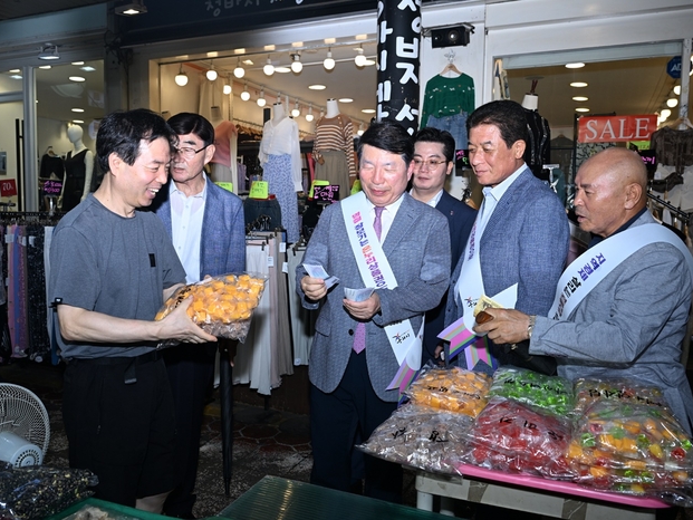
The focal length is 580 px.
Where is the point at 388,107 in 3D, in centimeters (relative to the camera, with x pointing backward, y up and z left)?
(-405, 106, -30)

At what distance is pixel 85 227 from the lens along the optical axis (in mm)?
1915

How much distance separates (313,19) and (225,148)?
5.47ft

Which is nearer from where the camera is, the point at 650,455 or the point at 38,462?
the point at 650,455

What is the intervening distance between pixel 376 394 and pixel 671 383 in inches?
42.5

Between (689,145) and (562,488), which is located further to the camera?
(689,145)

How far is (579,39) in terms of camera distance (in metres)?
5.21

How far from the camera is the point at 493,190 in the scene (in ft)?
8.29

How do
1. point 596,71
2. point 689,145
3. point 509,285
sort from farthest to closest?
point 596,71 → point 689,145 → point 509,285

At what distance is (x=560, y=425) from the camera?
1.64 meters

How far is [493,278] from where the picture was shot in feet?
7.91

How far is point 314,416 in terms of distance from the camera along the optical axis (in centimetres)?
259

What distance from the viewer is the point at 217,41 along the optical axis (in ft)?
21.2

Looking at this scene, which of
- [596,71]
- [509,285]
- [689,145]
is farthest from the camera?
[596,71]

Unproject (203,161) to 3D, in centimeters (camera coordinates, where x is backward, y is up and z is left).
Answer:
(-292, 50, 73)

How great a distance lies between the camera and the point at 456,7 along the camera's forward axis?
5.48m

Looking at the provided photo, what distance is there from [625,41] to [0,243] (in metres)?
6.01

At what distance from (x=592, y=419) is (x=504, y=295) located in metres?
0.80

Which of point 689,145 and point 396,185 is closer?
point 396,185

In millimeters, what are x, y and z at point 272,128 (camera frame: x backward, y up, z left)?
(-6128, 1393, 784)

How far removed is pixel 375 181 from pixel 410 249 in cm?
32

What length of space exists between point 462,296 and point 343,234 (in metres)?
0.58

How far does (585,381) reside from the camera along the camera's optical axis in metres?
1.87
